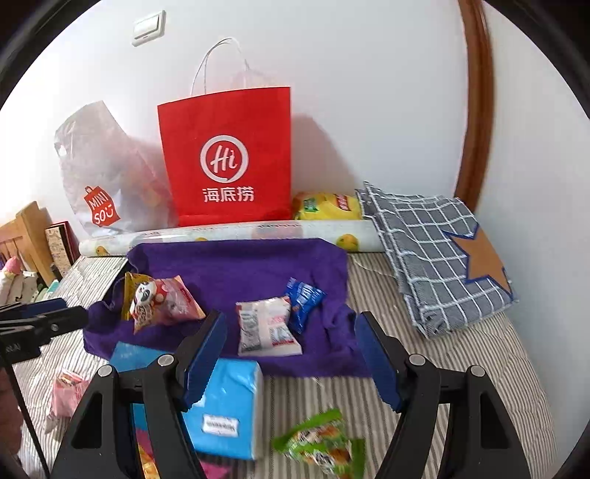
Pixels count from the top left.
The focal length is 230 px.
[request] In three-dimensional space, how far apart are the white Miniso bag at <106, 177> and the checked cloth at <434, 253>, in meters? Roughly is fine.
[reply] about 0.59 meters
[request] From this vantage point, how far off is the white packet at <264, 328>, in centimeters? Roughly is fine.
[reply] about 24 centimeters
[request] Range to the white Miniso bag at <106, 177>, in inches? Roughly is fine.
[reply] about 11 inches
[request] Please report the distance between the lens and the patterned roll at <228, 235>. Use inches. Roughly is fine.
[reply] about 14 inches
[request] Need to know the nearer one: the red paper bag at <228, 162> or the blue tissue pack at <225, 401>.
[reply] the blue tissue pack
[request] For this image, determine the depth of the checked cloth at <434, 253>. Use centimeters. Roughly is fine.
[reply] about 33 centimeters
